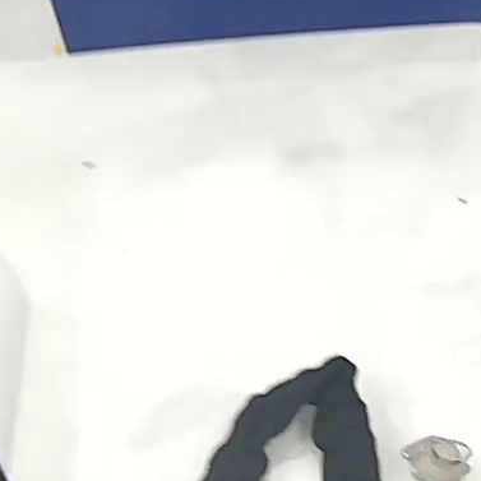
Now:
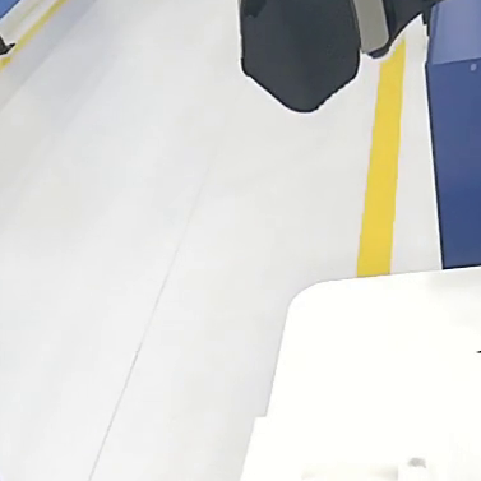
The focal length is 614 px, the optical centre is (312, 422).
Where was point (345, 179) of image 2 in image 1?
[29, 42]
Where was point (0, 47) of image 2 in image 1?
out of view
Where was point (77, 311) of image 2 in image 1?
out of view
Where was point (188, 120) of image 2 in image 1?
out of view
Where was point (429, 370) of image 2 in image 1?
[5, 195]
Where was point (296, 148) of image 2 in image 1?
out of view
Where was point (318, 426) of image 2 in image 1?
out of view
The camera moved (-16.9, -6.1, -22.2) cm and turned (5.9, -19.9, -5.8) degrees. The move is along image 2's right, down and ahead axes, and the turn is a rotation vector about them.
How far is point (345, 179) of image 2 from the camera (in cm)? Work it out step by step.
Same point in image 1: (29, 42)
Lens distortion: too large to triangulate
Depth by eye ≈ 204.7 cm
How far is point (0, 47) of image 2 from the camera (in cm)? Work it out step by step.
Same point in image 1: out of view, so can't triangulate
Depth by eye ≈ 391.9 cm
